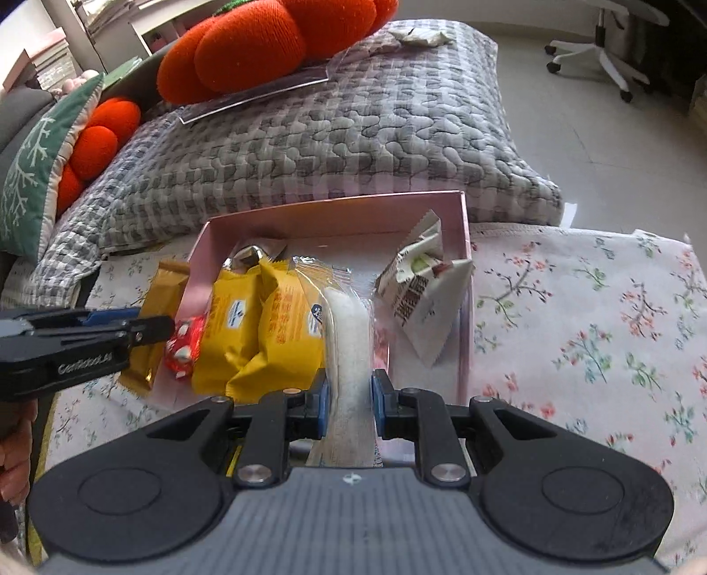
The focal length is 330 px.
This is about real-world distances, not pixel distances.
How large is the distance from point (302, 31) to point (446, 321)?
0.345 meters

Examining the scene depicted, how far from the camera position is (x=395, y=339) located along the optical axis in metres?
0.233

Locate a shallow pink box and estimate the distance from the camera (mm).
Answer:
(335,212), 282 mm

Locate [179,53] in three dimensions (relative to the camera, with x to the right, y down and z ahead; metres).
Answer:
(-0.229, -0.330, 0.300)

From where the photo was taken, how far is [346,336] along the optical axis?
0.432ft

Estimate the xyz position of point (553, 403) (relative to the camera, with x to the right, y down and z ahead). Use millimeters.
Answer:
(140, 71, 189)

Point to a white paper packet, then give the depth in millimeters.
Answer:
(420, 288), 200 millimeters

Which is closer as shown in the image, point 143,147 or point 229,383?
point 229,383

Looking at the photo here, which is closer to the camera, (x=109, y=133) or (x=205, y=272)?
(x=205, y=272)

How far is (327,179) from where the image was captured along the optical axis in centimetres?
29.2

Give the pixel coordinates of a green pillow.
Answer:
[39,163]

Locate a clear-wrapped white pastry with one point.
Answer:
(348, 335)

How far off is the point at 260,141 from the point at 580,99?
1295 mm

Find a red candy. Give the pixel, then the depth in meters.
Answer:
(183, 343), 0.236 meters

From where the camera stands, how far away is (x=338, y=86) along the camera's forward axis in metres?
0.337

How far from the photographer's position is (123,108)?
494 millimetres

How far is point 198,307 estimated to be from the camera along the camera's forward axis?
30.3cm

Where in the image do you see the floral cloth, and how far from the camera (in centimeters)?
[574,332], 20.8 centimeters

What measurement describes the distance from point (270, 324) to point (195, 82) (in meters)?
0.351

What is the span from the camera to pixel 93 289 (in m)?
0.380

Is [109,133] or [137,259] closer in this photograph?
[137,259]

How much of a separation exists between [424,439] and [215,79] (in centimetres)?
42.2

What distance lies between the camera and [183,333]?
0.793 ft
